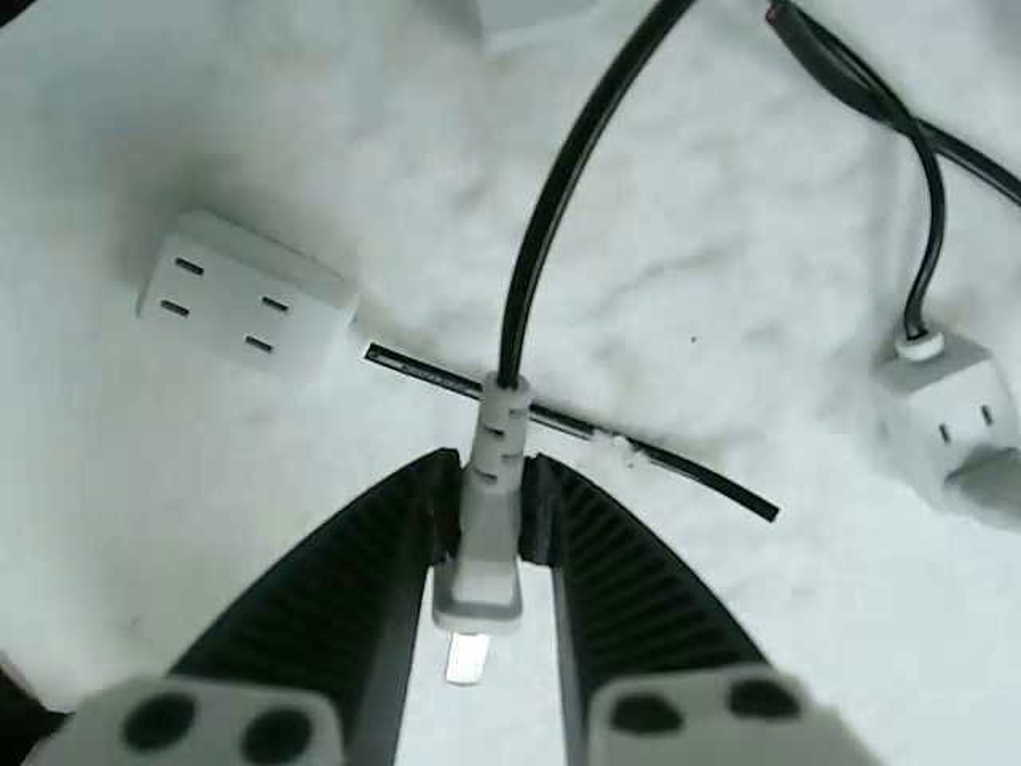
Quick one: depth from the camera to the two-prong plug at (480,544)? 12.6 cm
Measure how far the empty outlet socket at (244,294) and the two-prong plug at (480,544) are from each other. 10.6 cm
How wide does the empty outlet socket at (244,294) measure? 3.3 cm
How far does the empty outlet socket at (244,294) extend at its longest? 4.8 cm
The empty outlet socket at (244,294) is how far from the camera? 19.3 cm
